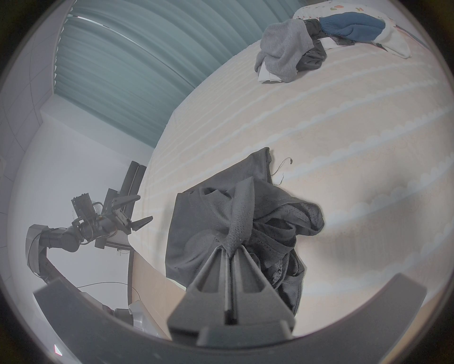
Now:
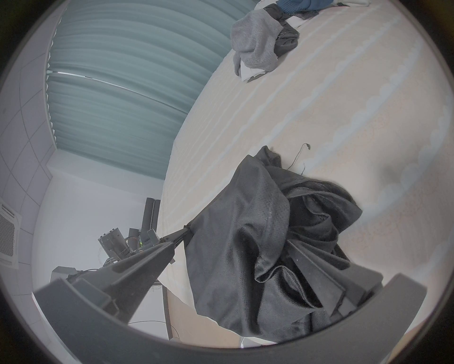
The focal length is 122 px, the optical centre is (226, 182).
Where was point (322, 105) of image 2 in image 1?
[314, 132]
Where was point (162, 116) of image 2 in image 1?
[168, 82]
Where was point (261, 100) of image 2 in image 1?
[268, 107]
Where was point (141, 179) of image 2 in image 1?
[130, 141]
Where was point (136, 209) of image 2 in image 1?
[118, 170]
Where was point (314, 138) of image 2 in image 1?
[297, 156]
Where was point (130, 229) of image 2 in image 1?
[109, 190]
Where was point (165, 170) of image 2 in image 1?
[157, 138]
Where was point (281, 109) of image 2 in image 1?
[282, 122]
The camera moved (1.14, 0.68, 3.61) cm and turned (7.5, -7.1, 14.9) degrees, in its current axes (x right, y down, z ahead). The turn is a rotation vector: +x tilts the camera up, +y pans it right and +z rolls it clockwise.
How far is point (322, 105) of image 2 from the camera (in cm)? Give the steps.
Same point in image 1: (314, 132)
Lens distortion: too large to triangulate
Depth ≈ 11.6 cm
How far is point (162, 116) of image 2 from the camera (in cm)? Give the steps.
Same point in image 1: (168, 82)
Lens distortion: too large to triangulate
Depth ≈ 135.9 cm
